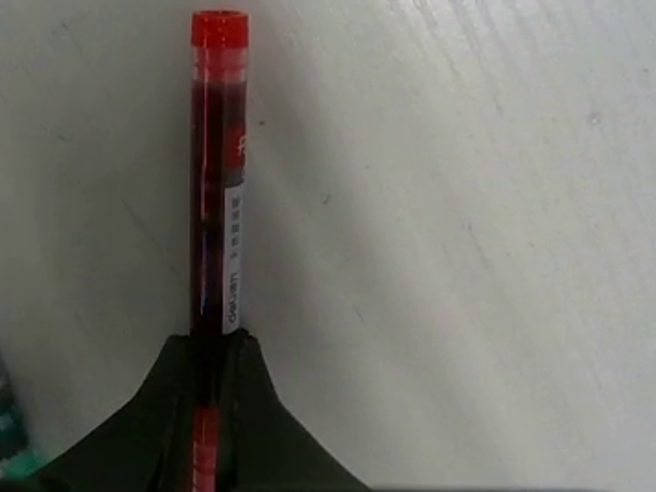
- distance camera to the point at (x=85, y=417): 151 mm.
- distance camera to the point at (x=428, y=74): 128 mm.
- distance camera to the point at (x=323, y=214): 137 mm.
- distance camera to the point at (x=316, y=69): 126 mm.
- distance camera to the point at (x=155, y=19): 119 mm.
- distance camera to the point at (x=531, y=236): 143 mm.
